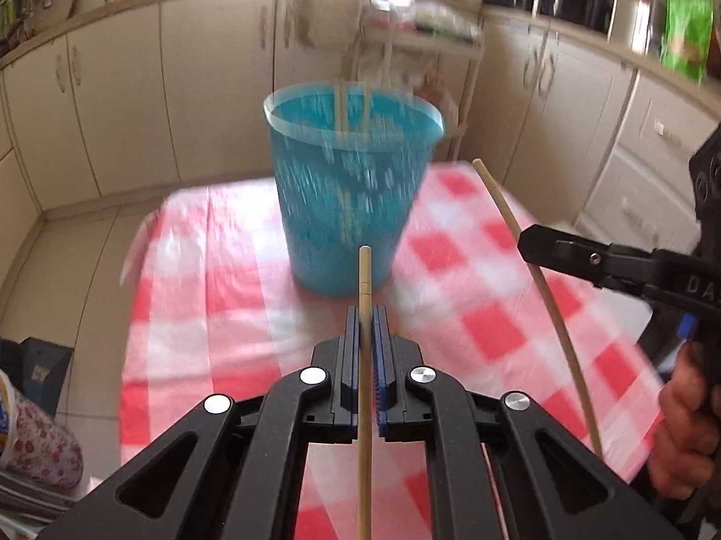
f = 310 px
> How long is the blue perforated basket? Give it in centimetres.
About 19.1 cm
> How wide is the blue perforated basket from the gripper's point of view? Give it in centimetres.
About 10.8 cm
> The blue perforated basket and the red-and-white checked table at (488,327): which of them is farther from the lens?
The red-and-white checked table
